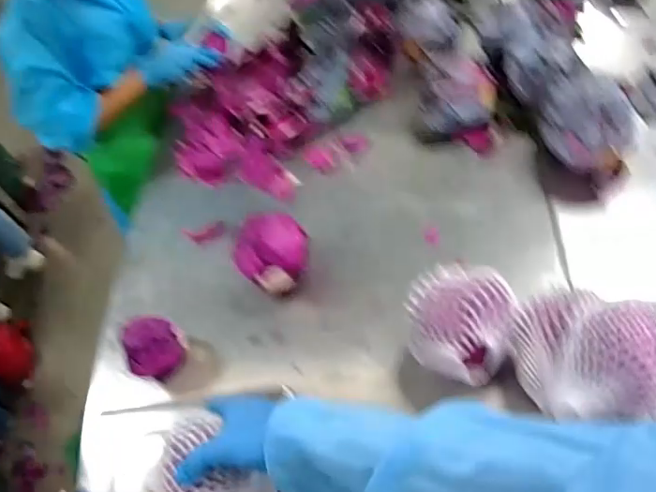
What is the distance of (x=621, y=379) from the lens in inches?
18.02

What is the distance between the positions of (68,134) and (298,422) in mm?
863

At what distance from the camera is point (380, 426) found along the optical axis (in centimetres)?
40.2

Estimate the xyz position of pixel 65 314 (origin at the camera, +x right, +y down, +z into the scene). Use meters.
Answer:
(-1.002, 0.240, 2.009)

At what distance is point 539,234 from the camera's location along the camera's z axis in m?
0.766

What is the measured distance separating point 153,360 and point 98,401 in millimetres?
144

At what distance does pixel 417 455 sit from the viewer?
378 millimetres

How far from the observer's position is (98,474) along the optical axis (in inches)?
26.75

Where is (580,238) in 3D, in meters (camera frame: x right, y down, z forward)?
(0.371, -0.014, 0.795)

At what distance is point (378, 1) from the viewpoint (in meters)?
1.150

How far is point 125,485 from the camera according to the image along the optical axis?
2.102ft

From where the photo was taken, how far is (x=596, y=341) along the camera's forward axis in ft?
1.585

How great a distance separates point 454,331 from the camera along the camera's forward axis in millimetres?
614

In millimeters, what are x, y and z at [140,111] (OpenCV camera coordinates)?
(-410, -290, 1179)
